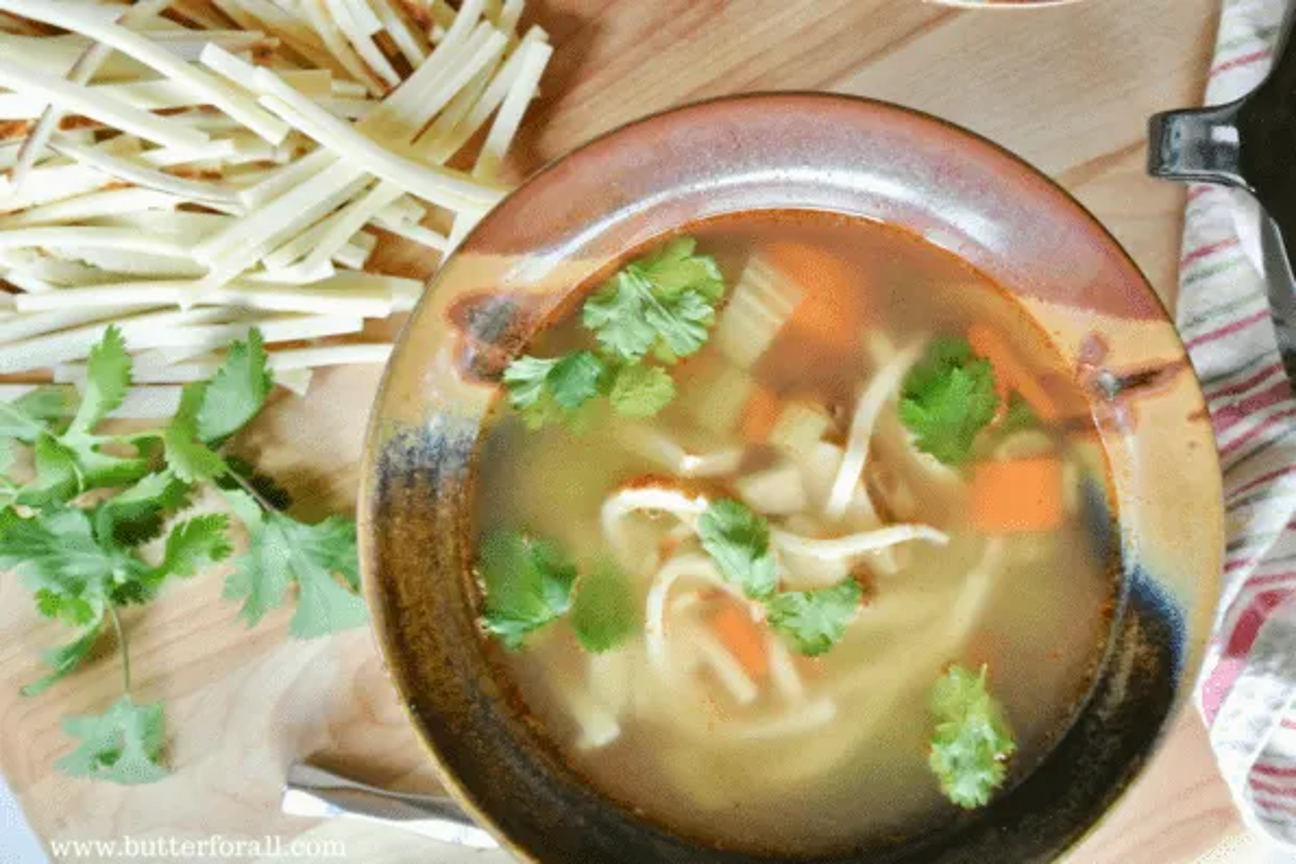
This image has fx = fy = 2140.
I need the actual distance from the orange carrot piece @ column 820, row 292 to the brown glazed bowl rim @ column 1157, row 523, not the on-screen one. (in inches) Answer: 4
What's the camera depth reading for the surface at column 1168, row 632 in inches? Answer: 21
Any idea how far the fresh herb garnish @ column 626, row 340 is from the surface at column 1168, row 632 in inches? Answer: 6
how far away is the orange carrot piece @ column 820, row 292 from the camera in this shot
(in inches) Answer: 22
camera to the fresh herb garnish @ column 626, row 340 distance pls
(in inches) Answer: 22
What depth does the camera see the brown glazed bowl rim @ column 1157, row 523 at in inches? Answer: 21
